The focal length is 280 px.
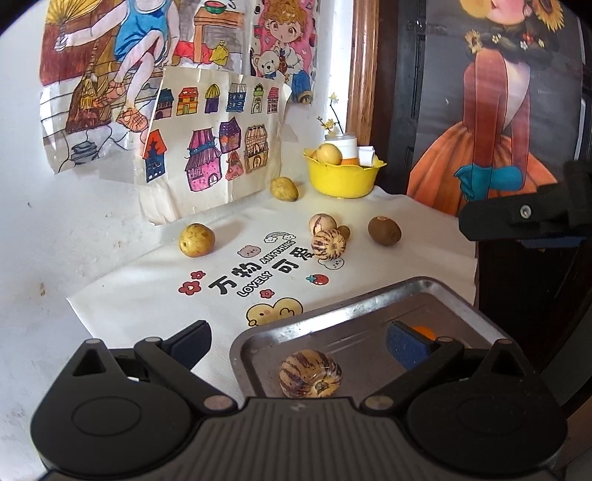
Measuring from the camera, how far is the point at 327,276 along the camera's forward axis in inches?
15.86

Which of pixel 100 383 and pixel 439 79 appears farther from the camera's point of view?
pixel 439 79

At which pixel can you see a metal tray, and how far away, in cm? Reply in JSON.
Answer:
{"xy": [326, 313], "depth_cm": 31.1}

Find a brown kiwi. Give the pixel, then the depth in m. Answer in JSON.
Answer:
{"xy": [384, 231], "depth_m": 0.474}

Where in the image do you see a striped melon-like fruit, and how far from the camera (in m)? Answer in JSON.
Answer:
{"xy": [310, 374], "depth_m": 0.207}

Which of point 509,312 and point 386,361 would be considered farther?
point 509,312

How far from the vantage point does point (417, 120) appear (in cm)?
80.3

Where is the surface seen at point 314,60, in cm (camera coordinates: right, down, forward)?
(4.2, -53.2, 60.7)

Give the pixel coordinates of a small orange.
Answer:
(424, 330)

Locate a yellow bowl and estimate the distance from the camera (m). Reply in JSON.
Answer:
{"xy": [344, 178], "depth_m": 0.629}

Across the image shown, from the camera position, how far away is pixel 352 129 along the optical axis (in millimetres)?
733

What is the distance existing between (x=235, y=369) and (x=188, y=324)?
0.099 meters

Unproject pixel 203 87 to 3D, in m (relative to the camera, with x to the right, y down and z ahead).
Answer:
(-0.161, -0.286, 0.379)

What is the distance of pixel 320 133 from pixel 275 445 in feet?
2.633

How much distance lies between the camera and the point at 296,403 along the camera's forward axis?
0.060 m

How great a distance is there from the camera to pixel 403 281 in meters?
0.369

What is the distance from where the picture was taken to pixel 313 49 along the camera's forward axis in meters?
0.579

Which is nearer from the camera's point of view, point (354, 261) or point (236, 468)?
point (236, 468)

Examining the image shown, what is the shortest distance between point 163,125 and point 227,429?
43.8 centimetres

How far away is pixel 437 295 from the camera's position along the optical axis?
359 mm

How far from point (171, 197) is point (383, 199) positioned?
1.752ft

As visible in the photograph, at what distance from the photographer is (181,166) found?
420mm
